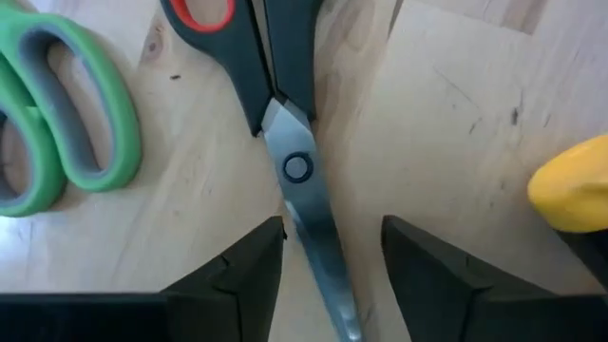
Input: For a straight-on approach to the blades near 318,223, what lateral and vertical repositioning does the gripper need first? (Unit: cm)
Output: left: 0.6, up: 0.4
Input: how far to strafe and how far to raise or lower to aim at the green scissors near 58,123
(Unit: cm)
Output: left: 10.2, up: 3.4
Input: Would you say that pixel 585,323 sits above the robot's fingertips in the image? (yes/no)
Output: no
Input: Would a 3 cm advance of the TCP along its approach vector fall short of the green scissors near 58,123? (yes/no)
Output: no
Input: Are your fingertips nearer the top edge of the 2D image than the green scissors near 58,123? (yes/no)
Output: no
